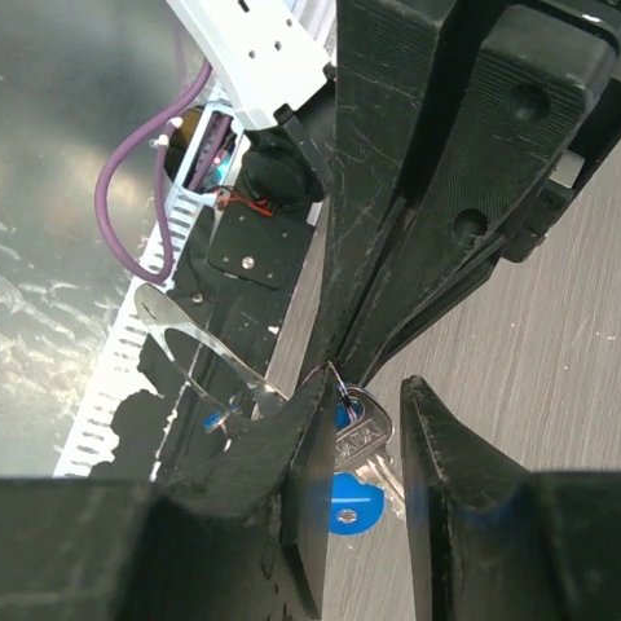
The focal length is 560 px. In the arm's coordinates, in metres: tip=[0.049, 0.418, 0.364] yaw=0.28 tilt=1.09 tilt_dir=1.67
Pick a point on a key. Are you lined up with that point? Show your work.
Key: pixel (364, 459)
Where the gripper would land, going straight down: (360, 386)
Gap right in the picture ~ 0.006 m
Gap up in the picture ~ -0.020 m
Picture right, in the arm's axes = (cos(yaw), sin(yaw)) = (cos(0.28), sin(0.28)) = (0.961, 0.276)
Picture up, in the arm's axes = (-sin(yaw), cos(yaw)) = (-0.276, 0.961)
Move = gap right * picture right + gap up * picture up = 0.006 * (0.961, 0.276) + (-0.020) * (-0.276, 0.961) = (0.011, -0.018) m
New position = tip + move = (0.049, 0.418) + (0.011, -0.018) = (0.060, 0.400) m
Length of the move = sqrt(0.011**2 + (-0.018)**2) = 0.021 m
Lined up (within 0.02 m)? 0.021 >= 0.02, so no
